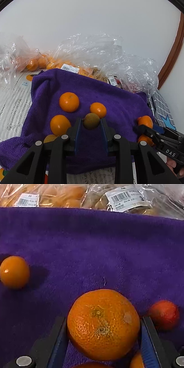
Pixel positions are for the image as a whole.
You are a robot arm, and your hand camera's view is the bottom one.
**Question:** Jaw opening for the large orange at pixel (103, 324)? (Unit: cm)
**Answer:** 3.9 centimetres

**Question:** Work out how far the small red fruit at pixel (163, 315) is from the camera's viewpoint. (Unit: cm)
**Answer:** 14.2 centimetres

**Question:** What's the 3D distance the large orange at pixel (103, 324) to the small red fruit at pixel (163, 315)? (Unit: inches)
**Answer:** 2.4 inches

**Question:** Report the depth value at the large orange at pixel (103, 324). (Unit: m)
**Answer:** 0.100 metres

